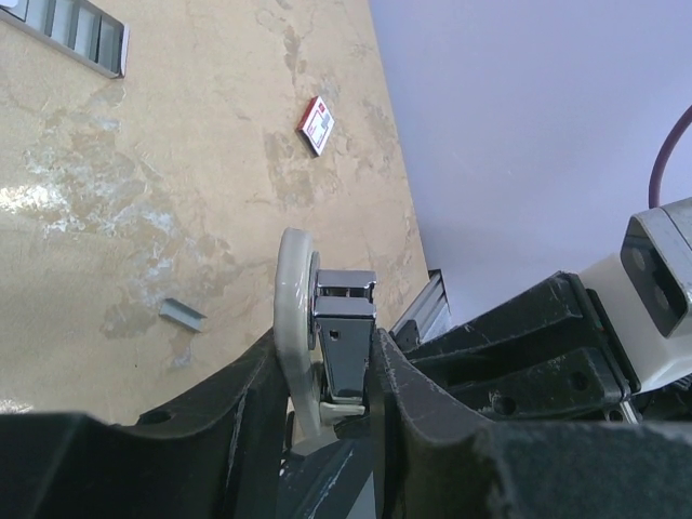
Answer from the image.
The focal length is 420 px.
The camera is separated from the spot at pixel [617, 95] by 25 inches.
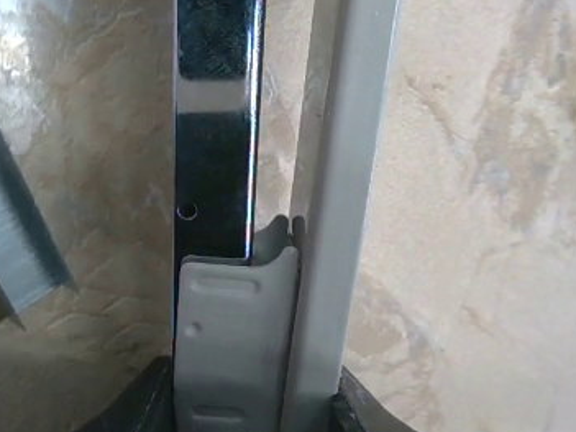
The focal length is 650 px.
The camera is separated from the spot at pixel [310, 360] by 4 inches.
